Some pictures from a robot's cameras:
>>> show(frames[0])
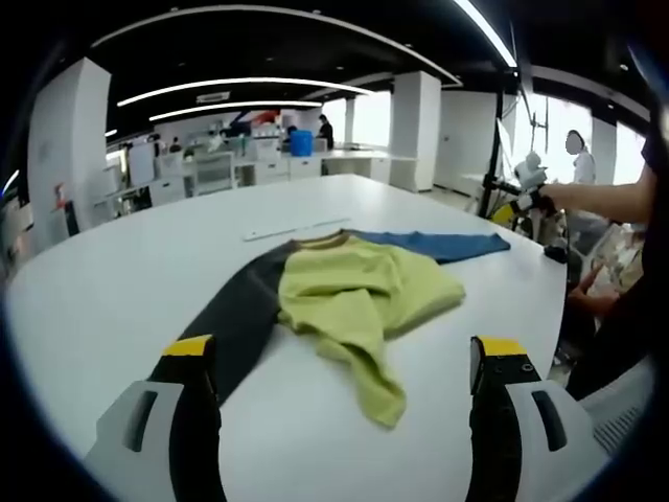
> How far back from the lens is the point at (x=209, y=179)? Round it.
73 inches
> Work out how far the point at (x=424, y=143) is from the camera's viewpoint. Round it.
147 inches
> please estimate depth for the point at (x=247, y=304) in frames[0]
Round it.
11 inches
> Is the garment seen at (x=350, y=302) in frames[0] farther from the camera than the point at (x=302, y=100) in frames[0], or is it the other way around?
The point at (x=302, y=100) in frames[0]
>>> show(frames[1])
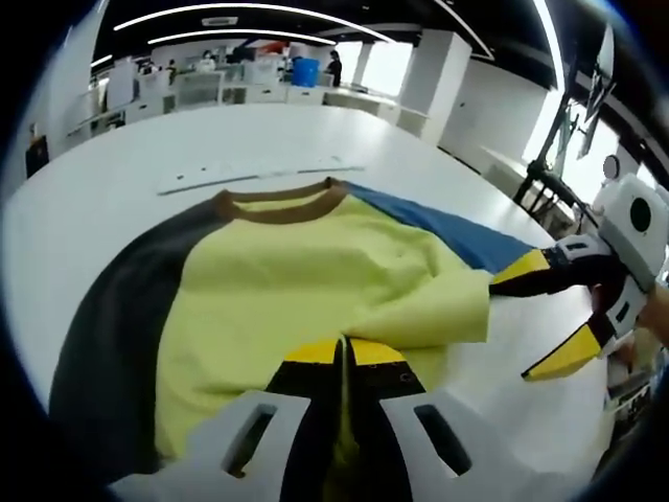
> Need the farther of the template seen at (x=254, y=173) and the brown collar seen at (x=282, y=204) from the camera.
The template
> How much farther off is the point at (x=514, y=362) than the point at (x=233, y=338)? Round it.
1 inch
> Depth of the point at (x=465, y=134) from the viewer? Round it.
140 inches
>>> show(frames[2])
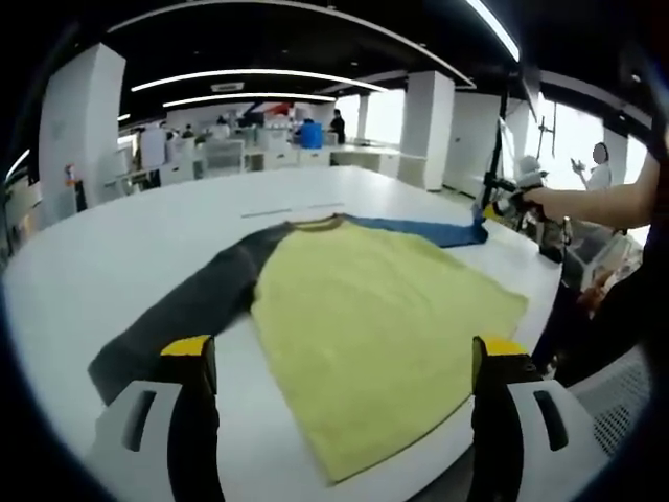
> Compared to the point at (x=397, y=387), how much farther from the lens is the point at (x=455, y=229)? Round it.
14 inches
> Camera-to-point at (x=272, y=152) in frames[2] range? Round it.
85 inches
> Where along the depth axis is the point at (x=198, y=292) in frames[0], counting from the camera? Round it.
12 inches
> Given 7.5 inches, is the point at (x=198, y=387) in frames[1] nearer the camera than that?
Yes
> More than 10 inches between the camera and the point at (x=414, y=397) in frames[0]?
No
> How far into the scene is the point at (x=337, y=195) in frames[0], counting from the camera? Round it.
33 inches
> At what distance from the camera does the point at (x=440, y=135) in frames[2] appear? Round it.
152 inches
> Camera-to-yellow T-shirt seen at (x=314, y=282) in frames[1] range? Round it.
6 inches
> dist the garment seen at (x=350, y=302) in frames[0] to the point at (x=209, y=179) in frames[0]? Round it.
86 inches
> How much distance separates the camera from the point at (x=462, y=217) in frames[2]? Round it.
25 inches
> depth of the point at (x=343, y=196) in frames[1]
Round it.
9 inches
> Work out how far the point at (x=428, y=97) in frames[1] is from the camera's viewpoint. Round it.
117 inches
